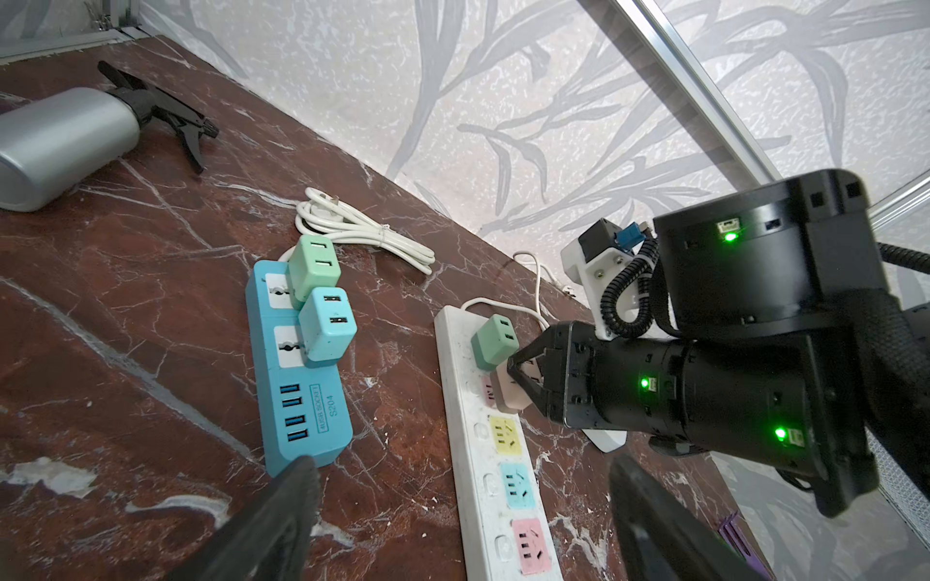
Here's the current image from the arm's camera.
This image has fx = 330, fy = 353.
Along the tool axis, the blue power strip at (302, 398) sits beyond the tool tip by 0.114m.
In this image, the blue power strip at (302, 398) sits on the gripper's left.
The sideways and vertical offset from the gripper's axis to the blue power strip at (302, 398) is 0.112m to the left and 0.080m down.
